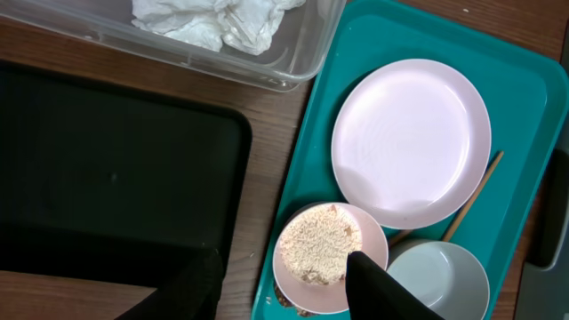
Distance the end effector must still advance to draw even with the black tray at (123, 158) (millimeters)? -> 194 millimetres in the pointing direction.
What is the depth gap between the gripper fingertips and the round white plate at (412, 137), along the approach direction only (millimeters)? -> It's 238 millimetres.
The round white plate at (412, 137), left of the hand or right of it? -> From what I can see, right.
The black tray sideways from the fingers: how far (millimeters)? -> Just about 166 millimetres to the left.
